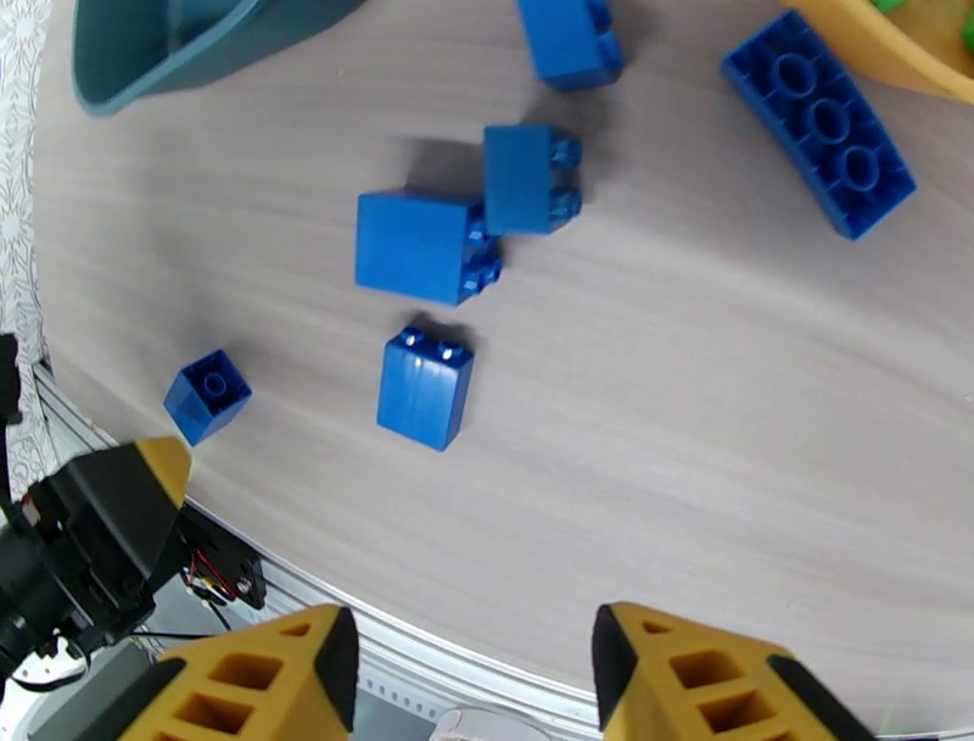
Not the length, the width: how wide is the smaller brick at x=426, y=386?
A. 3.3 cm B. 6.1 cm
A. 3.3 cm
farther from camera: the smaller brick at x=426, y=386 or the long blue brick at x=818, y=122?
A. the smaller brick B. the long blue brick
A. the smaller brick
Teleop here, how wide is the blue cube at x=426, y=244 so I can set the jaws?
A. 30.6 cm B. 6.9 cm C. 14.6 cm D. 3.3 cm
D. 3.3 cm
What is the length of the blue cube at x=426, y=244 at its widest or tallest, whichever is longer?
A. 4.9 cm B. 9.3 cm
A. 4.9 cm
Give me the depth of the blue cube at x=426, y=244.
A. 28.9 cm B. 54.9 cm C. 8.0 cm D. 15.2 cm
D. 15.2 cm
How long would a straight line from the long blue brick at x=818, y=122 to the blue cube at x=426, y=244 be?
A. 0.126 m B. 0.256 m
A. 0.126 m
